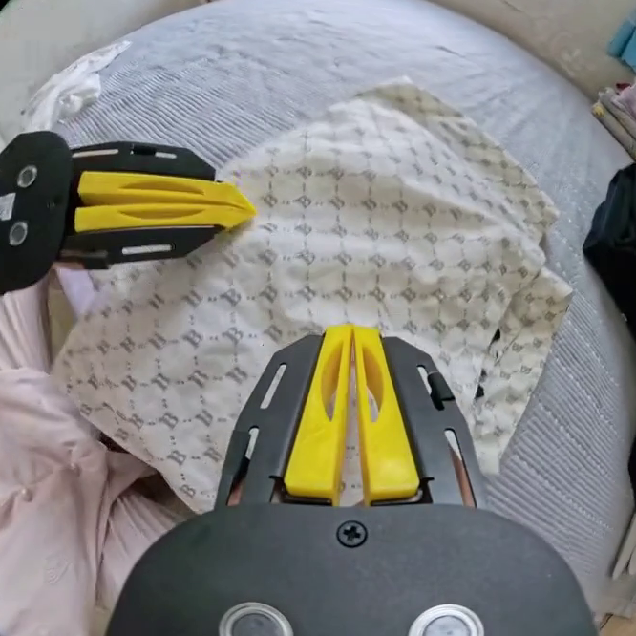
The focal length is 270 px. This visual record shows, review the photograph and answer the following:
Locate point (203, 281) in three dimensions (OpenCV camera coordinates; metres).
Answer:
(-0.091, -0.029, 0.204)

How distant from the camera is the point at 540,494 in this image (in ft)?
0.63

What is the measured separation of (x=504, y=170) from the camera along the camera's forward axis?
261 mm

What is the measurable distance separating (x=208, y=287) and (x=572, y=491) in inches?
18.32

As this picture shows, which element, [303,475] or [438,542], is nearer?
[438,542]

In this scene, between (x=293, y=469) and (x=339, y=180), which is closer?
(x=293, y=469)

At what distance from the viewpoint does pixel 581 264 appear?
283 mm

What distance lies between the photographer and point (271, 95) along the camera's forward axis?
0.34m

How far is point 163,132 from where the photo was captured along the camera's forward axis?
1.008 ft

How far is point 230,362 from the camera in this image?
0.643ft

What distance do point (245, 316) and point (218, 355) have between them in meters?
0.04

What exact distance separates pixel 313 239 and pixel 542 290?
9.21 inches

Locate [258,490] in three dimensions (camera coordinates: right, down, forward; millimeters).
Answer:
(-16, 41, 57)

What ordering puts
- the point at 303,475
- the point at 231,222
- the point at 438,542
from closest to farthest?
the point at 438,542 < the point at 303,475 < the point at 231,222

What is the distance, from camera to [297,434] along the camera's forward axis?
0.07 m

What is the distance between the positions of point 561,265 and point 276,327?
15.45 inches

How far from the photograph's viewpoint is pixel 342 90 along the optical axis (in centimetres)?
35.3

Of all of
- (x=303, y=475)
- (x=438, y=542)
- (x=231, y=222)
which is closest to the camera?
(x=438, y=542)

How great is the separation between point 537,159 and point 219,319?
1.944 ft

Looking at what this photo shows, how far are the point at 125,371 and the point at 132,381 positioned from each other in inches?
0.40

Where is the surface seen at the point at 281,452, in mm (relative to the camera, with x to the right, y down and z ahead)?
(-11, 35, 66)

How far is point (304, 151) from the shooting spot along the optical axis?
22.0cm

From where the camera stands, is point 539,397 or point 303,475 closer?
point 303,475
